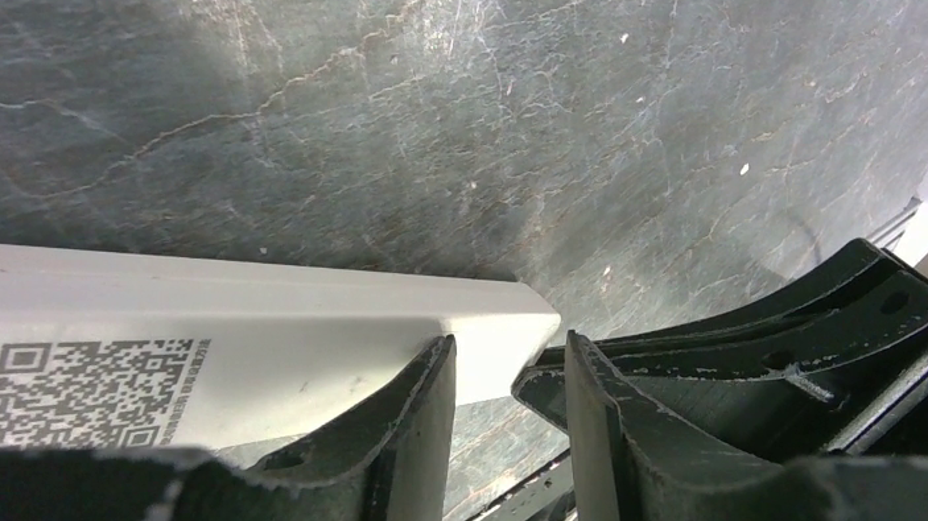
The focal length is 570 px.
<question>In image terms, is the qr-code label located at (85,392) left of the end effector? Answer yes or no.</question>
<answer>yes</answer>
